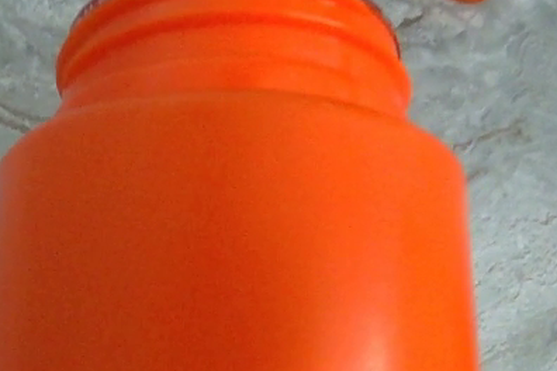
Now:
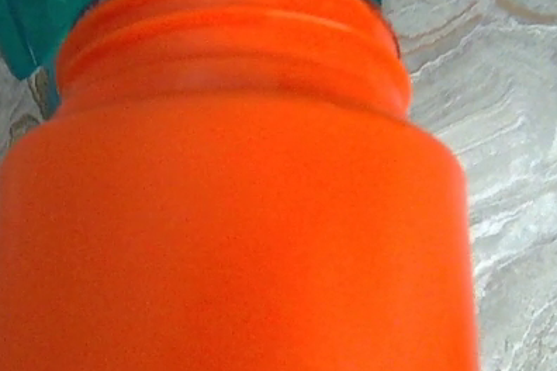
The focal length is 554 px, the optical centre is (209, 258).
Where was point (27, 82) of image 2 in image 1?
hidden
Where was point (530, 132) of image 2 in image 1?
hidden
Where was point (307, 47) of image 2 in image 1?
moved
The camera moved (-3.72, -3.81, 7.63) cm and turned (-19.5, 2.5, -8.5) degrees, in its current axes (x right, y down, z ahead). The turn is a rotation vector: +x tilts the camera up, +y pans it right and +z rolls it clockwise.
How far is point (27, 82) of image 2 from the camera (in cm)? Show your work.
Match in image 1: hidden, so can't triangulate
Depth ≈ 10.7 cm
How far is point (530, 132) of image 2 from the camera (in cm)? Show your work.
Match in image 1: hidden, so can't triangulate
Depth ≈ 14.8 cm
